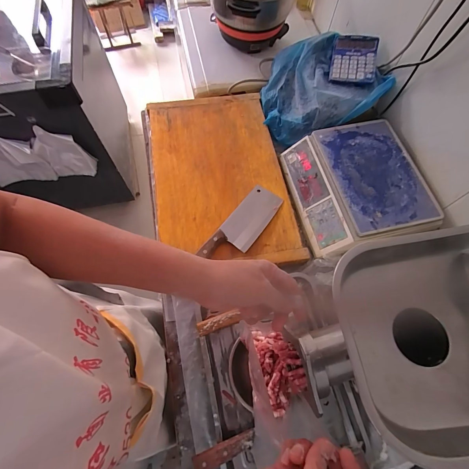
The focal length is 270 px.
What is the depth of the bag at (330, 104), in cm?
80.1
